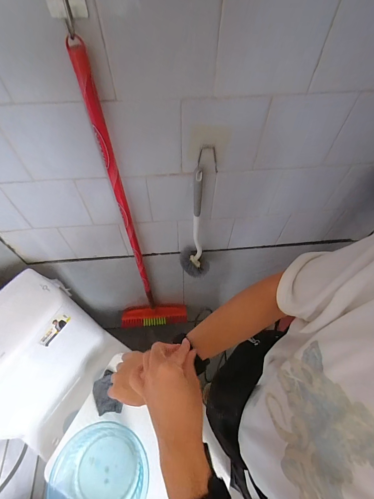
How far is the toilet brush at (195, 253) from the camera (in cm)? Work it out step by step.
Opposite edges: (196, 168), (202, 275)
Real span across the line of sight: about 27.2 cm
Span in the image = sqrt((202 - 196)^2 + (275 - 168)^2) = 107 px
Focal length: about 250 px
Depth = focal length * real span / span in the image = 250 * 27.2 / 107 = 63.6 cm
